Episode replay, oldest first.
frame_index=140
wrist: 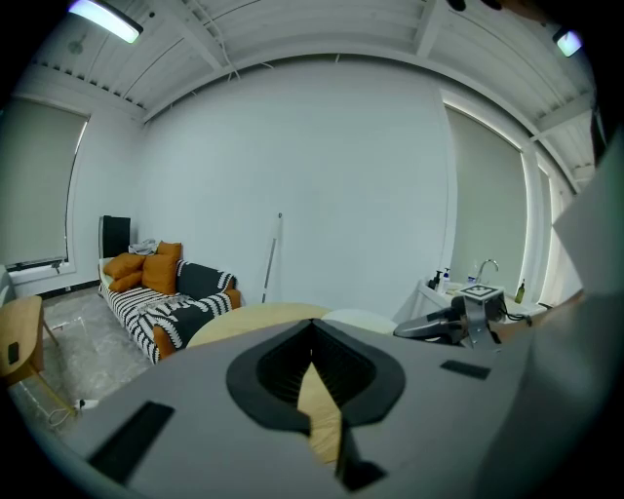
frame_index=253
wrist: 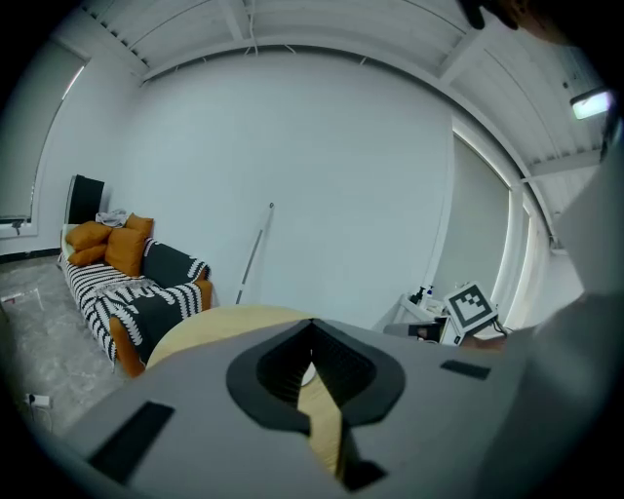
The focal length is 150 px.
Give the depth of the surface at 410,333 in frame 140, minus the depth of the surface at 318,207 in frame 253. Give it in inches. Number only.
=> -26.4
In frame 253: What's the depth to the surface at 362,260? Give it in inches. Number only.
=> 34.6
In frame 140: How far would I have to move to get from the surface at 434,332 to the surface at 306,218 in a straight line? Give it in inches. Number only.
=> 34.0
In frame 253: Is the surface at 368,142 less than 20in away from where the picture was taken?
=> no
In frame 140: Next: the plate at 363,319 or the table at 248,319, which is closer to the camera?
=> plate
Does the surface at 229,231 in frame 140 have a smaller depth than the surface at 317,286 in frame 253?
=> no
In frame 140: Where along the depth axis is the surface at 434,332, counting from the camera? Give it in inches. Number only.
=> 6.3
